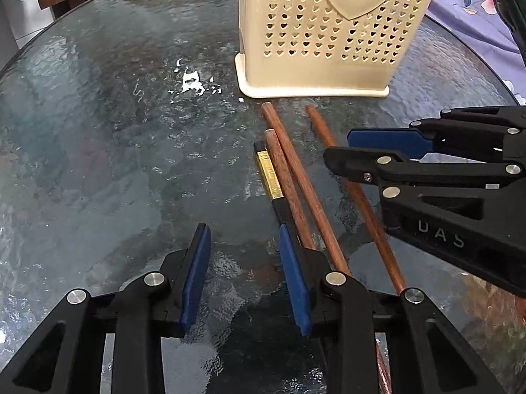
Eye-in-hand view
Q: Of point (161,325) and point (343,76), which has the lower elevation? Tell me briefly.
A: The one that's lower is point (343,76).
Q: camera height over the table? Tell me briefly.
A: The camera is 13.4 centimeters above the table.
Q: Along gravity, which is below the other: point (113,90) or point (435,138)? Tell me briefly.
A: The one that's lower is point (113,90).
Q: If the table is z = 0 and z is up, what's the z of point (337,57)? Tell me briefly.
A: Point (337,57) is 3.9 centimeters above the table.
